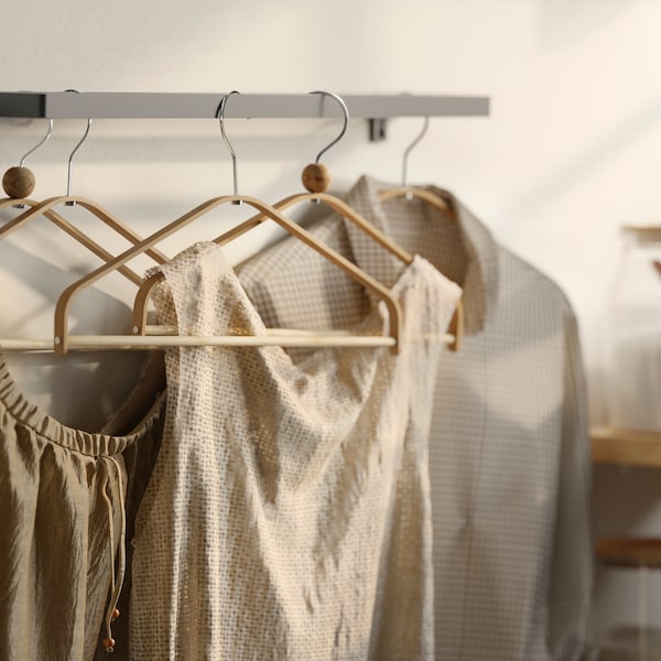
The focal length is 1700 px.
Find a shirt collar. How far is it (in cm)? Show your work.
Position in the image: (434, 248)
Edge pixels: (349, 192), (497, 288)
Apparent size = √((497 - 349)² + (288 - 192)²) = 176 px
True size ≈ 23.1 cm
Depth = focal length · true size / apparent size = 1700 · 23.1 / 176 = 223.1 cm
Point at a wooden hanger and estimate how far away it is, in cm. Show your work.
Position in the image: (226, 339)
Edge pixels: (61, 296), (385, 286)
Apparent size = √((385 - 61)² + (296 - 286)²) = 324 px
True size ≈ 37.5 cm
Depth = focal length · true size / apparent size = 1700 · 37.5 / 324 = 196.8 cm
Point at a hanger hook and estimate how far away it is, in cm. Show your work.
Position in the image: (228, 142)
Edge pixels: (223, 97), (238, 204)
Apparent size = √((238 - 223)² + (204 - 97)²) = 108 px
True size ≈ 12.4 cm
Depth = focal length · true size / apparent size = 1700 · 12.4 / 108 = 195.2 cm
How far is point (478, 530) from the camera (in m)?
2.315
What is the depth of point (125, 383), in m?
2.083
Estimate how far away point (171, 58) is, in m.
2.100
